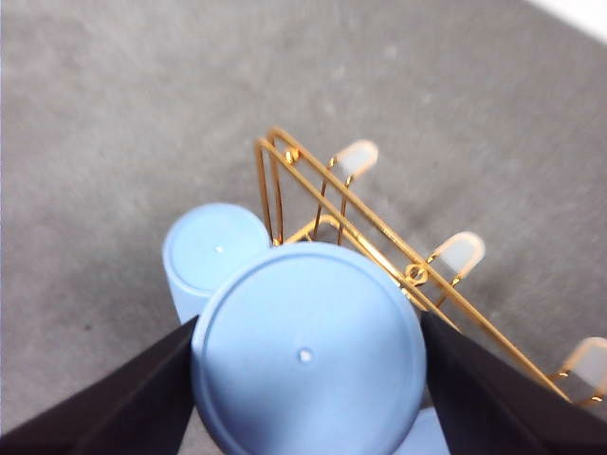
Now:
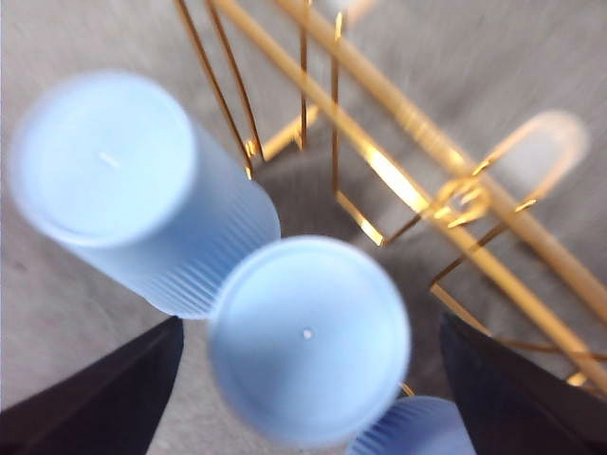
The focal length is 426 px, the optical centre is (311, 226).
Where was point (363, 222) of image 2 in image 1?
hidden
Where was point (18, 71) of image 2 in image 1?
[98, 180]
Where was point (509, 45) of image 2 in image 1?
[456, 180]
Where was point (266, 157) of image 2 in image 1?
hidden
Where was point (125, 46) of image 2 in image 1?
[182, 168]
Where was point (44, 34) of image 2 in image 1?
[120, 155]
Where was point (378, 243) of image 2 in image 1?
hidden
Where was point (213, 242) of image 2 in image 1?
hidden
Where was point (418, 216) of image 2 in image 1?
hidden
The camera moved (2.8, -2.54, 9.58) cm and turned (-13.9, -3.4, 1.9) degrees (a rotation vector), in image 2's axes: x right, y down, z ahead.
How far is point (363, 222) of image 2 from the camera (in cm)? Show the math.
Same point in image 1: hidden, so can't triangulate
Depth by eye ≈ 27.2 cm
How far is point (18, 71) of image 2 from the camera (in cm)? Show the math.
Same point in image 1: (98, 180)
Lens distortion: small
With the camera's turn undone = (98, 180) rotated by (13.9, 3.4, -1.9) degrees = (115, 80)
Shift in x = 115 − 18 = 97 px
Pixels from centre = 115 − 311 = -196 px
Depth = (focal length × move right − pixels from centre × move ahead) ÷ shift = (426 × 2.8 − (-196) × 9.58) ÷ 97 = (1192.8 − (-1877.68)) ÷ 97 = 3070.48 ÷ 97 = 31.7 cm
